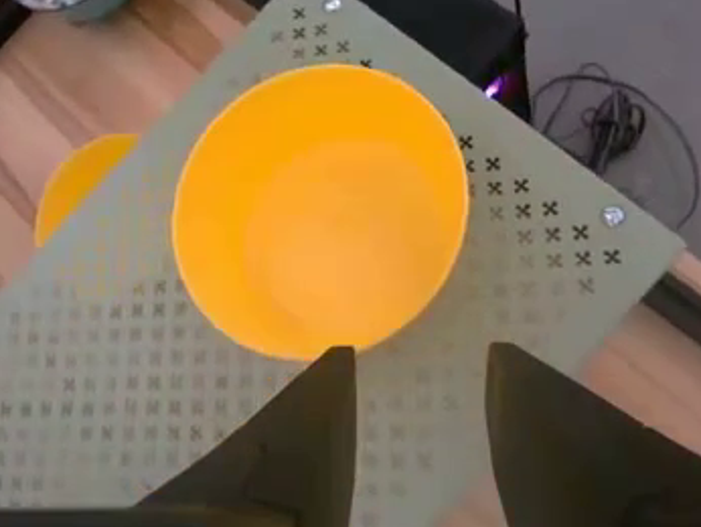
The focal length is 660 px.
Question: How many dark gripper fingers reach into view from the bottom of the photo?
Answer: Two dark gripper fingers reach into view.

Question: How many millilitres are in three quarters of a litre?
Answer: 750 millilitres

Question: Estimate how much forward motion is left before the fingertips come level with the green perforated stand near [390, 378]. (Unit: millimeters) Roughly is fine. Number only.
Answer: 147

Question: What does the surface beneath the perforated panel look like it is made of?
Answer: It looks like it is made of wood.

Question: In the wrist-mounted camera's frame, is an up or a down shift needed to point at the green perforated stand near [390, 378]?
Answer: down

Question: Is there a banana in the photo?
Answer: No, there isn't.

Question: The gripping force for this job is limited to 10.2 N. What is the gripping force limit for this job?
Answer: The gripping force limit is 10.2 N.

